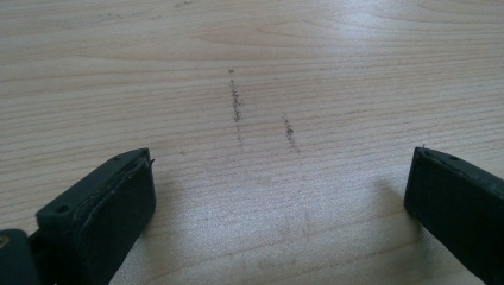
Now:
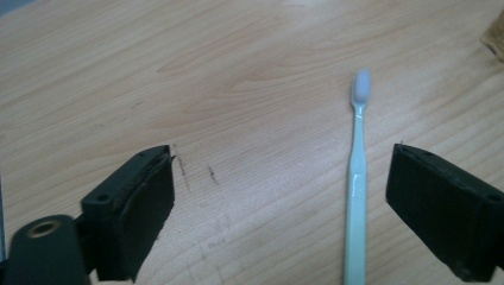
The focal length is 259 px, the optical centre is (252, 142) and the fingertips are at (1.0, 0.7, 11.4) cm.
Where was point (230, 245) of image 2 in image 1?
[303, 274]
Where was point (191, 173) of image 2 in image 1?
[252, 122]
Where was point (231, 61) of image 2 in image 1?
out of view
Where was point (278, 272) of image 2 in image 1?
out of view
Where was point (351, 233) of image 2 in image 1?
out of view
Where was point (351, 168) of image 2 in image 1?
out of view
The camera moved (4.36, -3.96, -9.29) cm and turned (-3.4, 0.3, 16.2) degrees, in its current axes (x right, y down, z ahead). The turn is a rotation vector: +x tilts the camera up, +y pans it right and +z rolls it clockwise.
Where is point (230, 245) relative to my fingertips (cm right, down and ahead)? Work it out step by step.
In image 1: (303, 274)
Lens distortion: small
Corrected for the turn = (303, 274) rotated by (3.4, -0.3, -16.2) degrees = (332, 237)
Disparity in x = 332 - 230 = 102 px
Pixels from centre = 332 - 252 = 80 px
Depth = (focal length * move right - pixels from centre * move ahead) / disparity = (259 * 4.36 - 80 * (-9.29)) / 102 = (1129.24 - (-743.2)) / 102 = 1872.44 / 102 = 18.4 cm
Right of the camera = (x - centre x) * depth / focal length = (230 - 252) * 18.4 / 259 = -1.6 cm
Down from the camera = (y - centre y) * depth / focal length = (245 - 142) * 18.4 / 259 = 7.3 cm
Offset = (right, down, depth) - fingertips = (-1.6, 7.3, 18.4) - (1.0, 0.7, 11.4) = (-2.6, 6.6, 7.0) cm
Between the fingers? no
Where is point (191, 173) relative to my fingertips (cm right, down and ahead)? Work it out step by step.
In image 1: (252, 122)
Lens distortion: small
Corrected for the turn = (252, 122) rotated by (3.4, -0.3, -16.2) degrees = (243, 108)
Disparity in y = 108 - 173 = -65 px
Pixels from centre = 108 - 142 = -34 px
Depth = (focal length * move down - pixels from centre * move ahead) / disparity = (259 * (-3.96) - (-34) * (-9.29)) / (-65) = (-1025.64 - 315.86) / (-65) = -1341.5 / (-65) = 20.6 cm
Right of the camera = (x - centre x) * depth / focal length = (191 - 252) * 20.6 / 259 = -4.9 cm
Down from the camera = (y - centre y) * depth / focal length = (173 - 142) * 20.6 / 259 = 2.5 cm
Offset = (right, down, depth) - fingertips = (-4.9, 2.5, 20.6) - (1.0, 0.7, 11.4) = (-5.9, 1.8, 9.2) cm
Between the fingers? no
